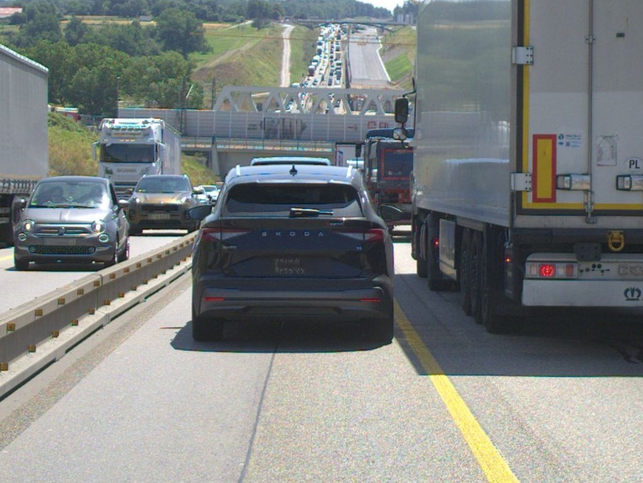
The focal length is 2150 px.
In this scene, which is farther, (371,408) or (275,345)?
(275,345)

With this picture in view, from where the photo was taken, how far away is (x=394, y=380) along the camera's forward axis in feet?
52.0

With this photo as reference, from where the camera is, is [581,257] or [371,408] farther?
[581,257]

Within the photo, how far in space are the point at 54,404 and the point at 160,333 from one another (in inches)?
240

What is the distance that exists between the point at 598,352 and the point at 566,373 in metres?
2.01

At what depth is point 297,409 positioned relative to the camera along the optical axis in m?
13.8

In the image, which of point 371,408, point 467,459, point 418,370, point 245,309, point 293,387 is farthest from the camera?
point 245,309

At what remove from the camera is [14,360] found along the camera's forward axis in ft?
47.8

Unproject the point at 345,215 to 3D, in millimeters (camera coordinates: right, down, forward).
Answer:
(204, -220, 18251)

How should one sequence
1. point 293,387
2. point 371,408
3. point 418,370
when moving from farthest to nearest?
point 418,370 → point 293,387 → point 371,408

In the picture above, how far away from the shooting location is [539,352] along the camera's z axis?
1862 cm

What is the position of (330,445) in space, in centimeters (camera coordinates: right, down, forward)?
(5, 113, 1203)

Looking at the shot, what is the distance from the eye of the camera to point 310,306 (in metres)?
18.1

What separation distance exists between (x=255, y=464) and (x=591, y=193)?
6931 millimetres

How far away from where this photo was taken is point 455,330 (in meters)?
20.8

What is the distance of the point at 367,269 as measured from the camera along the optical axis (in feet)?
59.9

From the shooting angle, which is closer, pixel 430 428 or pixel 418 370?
pixel 430 428

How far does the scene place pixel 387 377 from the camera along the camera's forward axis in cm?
1613

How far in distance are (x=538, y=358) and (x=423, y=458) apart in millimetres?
6161

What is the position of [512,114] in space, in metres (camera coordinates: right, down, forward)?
(1.68, -1.11, 18.86)

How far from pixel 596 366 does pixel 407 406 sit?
11.7 feet

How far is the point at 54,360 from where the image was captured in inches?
627

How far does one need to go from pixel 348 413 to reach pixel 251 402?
81 centimetres
